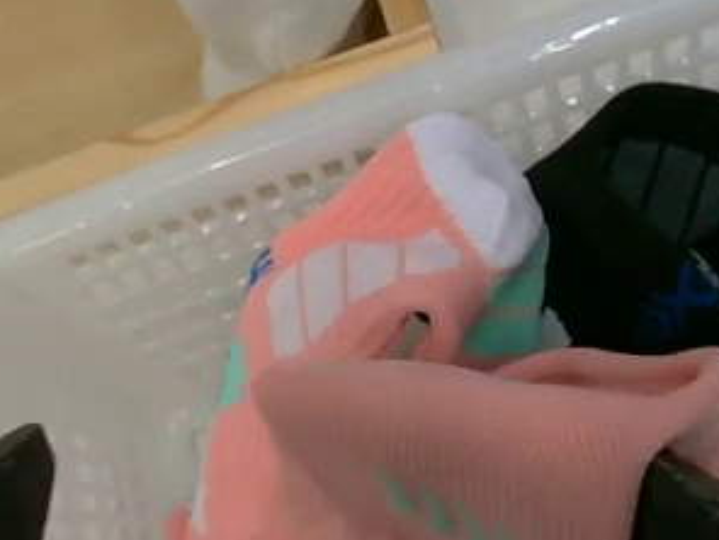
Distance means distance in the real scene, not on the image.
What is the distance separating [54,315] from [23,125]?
0.164 metres

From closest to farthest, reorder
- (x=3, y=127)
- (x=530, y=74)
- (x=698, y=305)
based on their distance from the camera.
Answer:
(x=698, y=305), (x=530, y=74), (x=3, y=127)

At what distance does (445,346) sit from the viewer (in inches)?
8.76

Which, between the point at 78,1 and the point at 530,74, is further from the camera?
the point at 78,1

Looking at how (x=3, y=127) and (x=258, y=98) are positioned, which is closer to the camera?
(x=258, y=98)

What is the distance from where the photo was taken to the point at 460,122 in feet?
0.884

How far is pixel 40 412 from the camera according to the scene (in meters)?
0.302

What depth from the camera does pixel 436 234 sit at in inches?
9.79

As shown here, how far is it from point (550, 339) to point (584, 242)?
0.045 m

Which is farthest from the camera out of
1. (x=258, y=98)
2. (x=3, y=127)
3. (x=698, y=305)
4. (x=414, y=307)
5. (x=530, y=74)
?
(x=3, y=127)

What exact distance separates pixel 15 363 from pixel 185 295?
5.7 cm

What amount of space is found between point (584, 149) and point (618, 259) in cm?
3.6

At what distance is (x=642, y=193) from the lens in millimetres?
277

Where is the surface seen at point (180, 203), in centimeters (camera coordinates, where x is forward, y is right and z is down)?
(28.1, -5.3, -1.9)

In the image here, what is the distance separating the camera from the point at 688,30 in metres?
0.266

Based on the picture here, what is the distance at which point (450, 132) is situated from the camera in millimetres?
265

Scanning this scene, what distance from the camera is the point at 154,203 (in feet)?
0.919

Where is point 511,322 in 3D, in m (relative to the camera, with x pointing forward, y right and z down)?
(0.253, 0.040, 0.014)

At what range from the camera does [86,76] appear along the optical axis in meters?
0.434

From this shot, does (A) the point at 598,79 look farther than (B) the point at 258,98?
No

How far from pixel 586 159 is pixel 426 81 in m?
0.050

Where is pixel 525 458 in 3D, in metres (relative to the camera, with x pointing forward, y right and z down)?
(0.130, 0.023, 0.026)

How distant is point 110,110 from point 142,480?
0.565 feet
